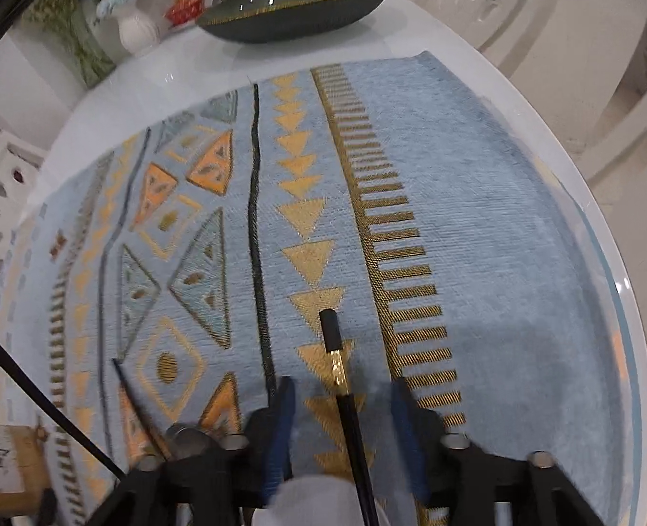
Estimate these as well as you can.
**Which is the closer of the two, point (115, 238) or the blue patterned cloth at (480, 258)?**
the blue patterned cloth at (480, 258)

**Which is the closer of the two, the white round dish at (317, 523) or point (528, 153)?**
the white round dish at (317, 523)

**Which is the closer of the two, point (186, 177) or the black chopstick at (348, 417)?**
the black chopstick at (348, 417)

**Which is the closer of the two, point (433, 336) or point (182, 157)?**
point (433, 336)

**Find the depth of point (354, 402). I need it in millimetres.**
124 millimeters

